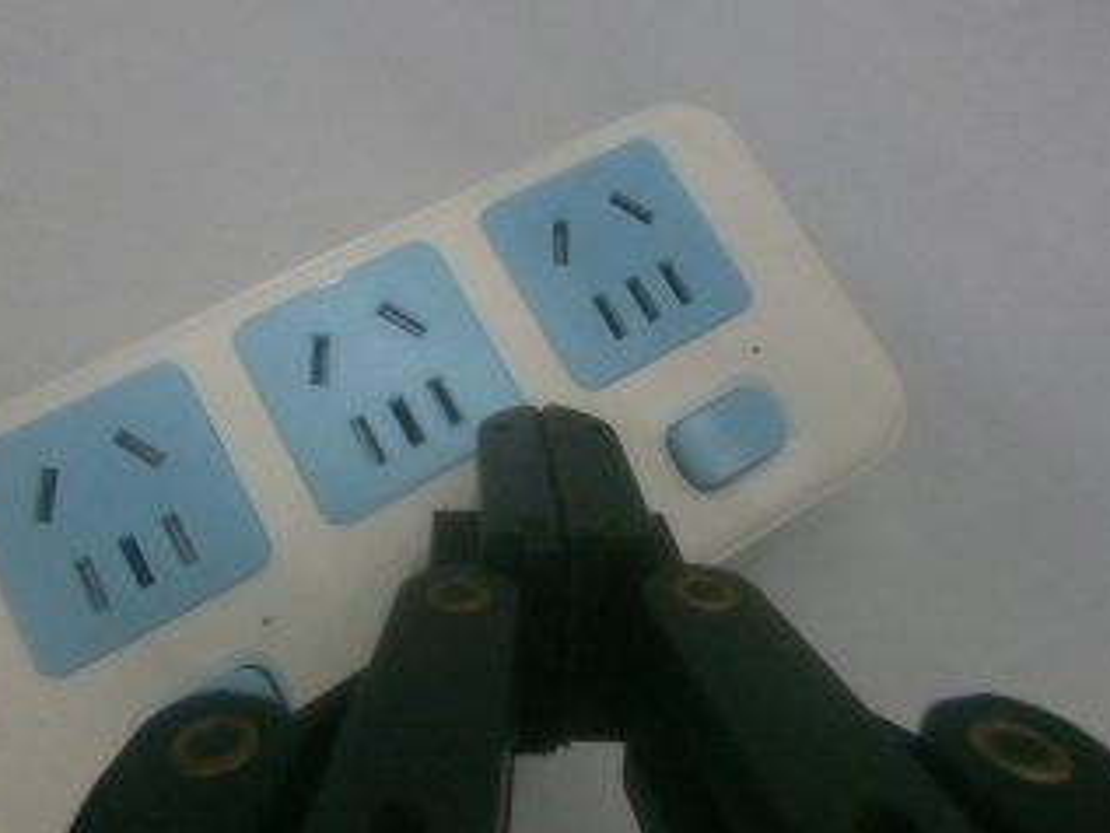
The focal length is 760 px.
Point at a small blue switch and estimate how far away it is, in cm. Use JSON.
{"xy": [726, 432], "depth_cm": 11.5}
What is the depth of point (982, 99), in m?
0.17
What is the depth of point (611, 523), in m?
0.08
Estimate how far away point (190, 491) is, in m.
0.11
